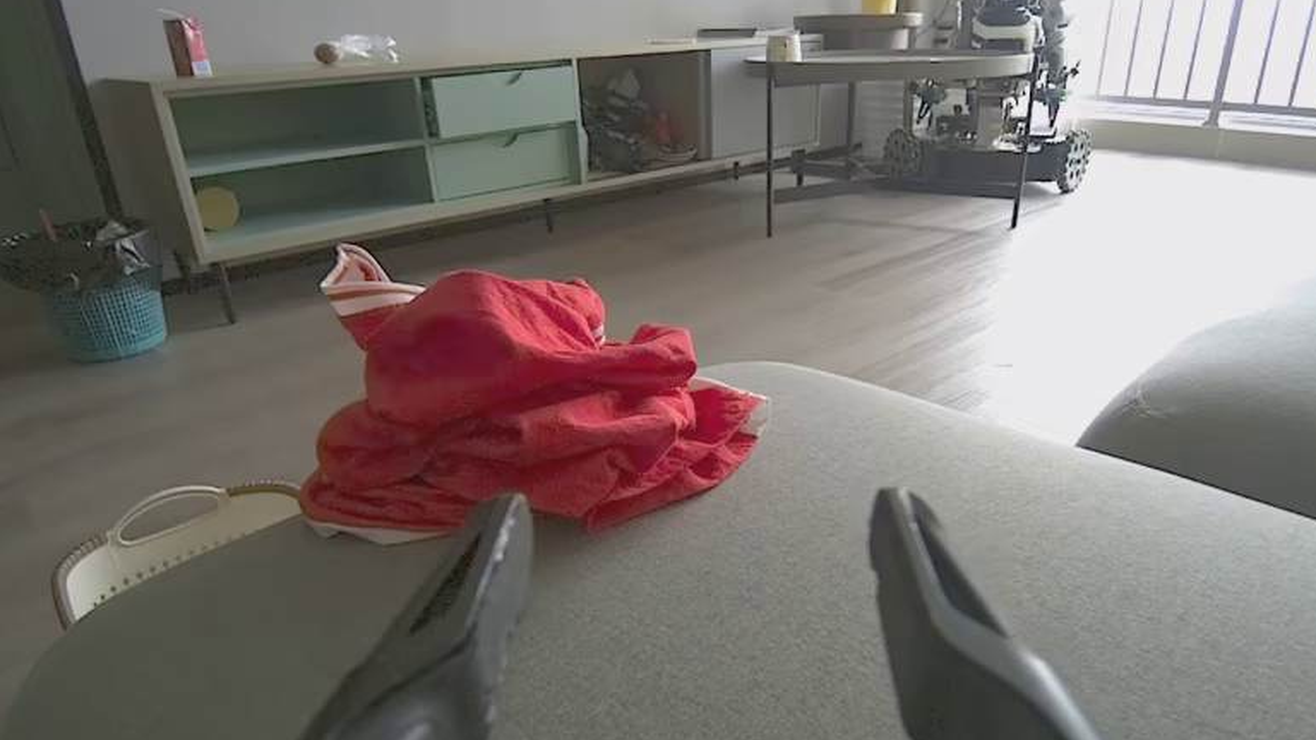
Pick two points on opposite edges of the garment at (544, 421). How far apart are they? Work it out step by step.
Physical size ~ 19.6 cm
Edges: (366, 394), (747, 453)
Size in the image = sqrt((747 - 366)**2 + (453 - 394)**2) = 386 px
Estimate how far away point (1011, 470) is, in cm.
43.3
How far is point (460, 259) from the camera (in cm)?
232.4
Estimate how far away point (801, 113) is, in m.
2.890
